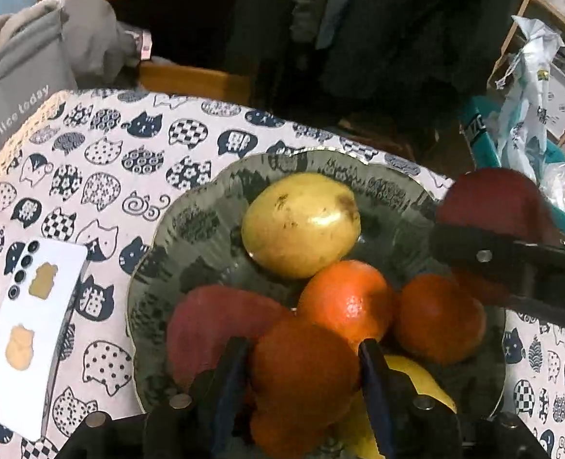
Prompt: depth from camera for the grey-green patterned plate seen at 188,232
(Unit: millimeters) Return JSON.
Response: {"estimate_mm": 217}

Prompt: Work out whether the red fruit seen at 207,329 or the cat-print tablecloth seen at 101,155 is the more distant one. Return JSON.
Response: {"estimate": "cat-print tablecloth"}

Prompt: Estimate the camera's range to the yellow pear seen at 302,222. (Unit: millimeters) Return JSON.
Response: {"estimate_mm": 173}

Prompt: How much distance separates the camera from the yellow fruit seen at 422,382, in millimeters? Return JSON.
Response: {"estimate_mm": 132}

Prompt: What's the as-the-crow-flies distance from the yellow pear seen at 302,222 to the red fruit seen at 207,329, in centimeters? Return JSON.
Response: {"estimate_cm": 8.1}

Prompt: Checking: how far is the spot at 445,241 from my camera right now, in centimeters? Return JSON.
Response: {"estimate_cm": 11.9}

